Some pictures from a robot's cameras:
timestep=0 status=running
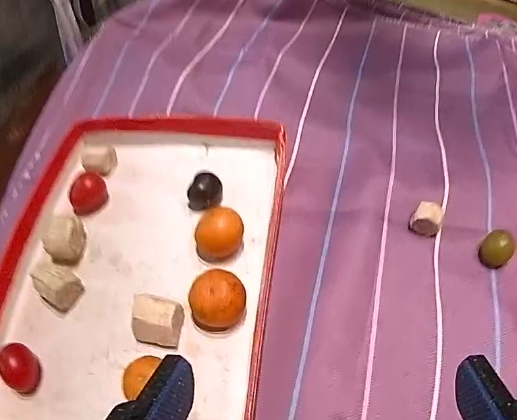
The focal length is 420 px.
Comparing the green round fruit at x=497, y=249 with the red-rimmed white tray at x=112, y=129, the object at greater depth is the red-rimmed white tray.
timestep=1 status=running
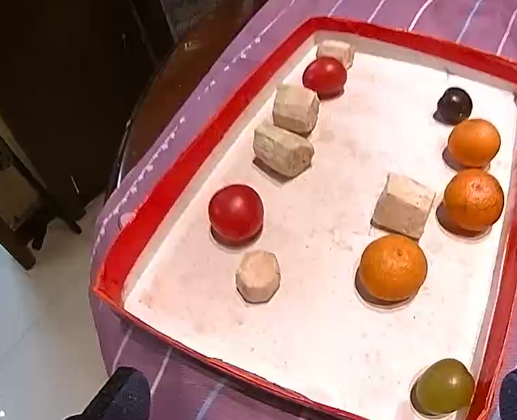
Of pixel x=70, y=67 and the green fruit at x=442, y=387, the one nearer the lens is the green fruit at x=442, y=387.
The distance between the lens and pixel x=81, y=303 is 115.4 centimeters.
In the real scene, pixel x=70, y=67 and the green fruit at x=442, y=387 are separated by 118.6 centimeters, point to point.
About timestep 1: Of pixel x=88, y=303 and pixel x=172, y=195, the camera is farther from pixel x=88, y=303.
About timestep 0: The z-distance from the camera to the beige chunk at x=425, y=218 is 27.9 centimeters.
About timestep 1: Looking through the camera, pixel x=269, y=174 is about 27.2 centimeters away.
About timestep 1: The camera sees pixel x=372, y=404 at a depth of 17.4 centimeters.
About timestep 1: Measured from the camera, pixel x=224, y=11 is 51.7 centimeters away.
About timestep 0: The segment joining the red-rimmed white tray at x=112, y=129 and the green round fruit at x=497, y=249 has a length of 33.8 centimeters.
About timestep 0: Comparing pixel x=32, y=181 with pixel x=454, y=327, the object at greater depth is pixel x=32, y=181.
